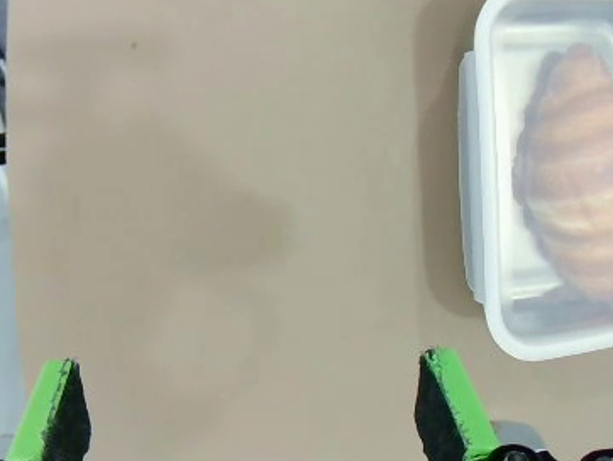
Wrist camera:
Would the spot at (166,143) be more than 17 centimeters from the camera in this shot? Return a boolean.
True
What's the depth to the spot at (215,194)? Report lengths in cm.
34.0 centimeters.
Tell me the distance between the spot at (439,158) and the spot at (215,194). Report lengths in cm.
12.7 centimeters.
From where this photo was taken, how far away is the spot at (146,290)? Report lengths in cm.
34.9 centimeters.
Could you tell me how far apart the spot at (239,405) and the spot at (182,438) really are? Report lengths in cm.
4.5 centimeters.
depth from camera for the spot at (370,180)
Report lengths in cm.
34.2 centimeters.
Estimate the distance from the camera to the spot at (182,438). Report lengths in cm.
37.1 centimeters.
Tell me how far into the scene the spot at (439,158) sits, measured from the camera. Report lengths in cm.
34.1 centimeters.
